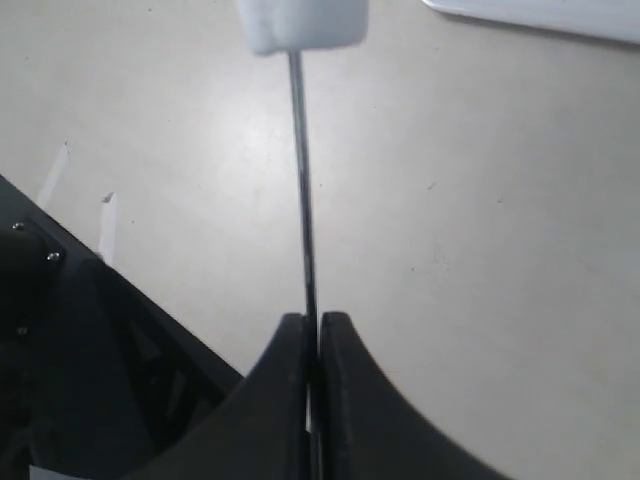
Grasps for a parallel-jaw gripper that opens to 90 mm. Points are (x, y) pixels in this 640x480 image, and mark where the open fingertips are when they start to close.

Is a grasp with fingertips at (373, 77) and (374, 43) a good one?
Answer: No

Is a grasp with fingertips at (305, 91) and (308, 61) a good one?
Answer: Yes

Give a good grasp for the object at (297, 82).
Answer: [[264, 92], [345, 61]]

